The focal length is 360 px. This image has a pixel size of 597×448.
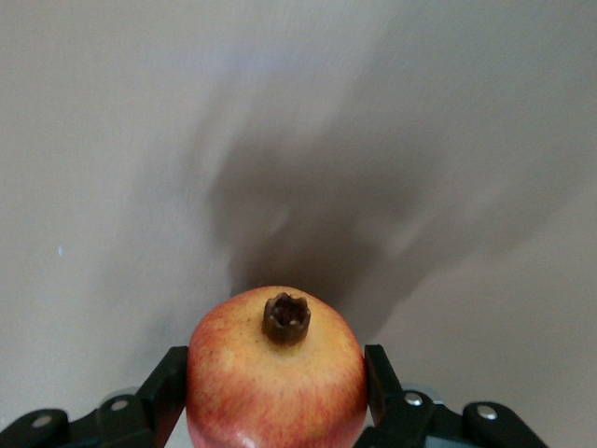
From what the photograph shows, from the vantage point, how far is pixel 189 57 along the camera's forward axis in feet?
0.45

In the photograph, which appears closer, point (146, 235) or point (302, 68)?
point (302, 68)

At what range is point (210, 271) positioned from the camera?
0.567ft

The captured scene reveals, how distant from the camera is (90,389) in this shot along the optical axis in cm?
21.1

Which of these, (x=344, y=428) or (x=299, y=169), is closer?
(x=344, y=428)

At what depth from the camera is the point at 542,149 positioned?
14.4 cm

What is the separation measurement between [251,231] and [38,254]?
10.7 centimetres

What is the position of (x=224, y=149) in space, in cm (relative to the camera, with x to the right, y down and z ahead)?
(-3.2, -3.1, 15.0)

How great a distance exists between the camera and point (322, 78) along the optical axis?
13.7 cm

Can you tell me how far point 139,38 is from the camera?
13.5 cm

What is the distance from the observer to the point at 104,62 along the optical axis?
139 mm

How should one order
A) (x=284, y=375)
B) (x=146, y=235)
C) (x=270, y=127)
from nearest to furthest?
(x=284, y=375) → (x=270, y=127) → (x=146, y=235)

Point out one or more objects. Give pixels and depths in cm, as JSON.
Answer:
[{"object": "red fruit", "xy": [277, 384], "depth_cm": 11.9}]

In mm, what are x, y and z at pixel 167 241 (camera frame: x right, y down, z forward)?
(-62, 7, 168)

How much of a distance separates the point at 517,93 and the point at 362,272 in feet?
0.31

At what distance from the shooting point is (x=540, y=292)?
6.73 inches

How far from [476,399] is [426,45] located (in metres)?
0.18

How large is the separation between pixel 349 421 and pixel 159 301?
0.362ft
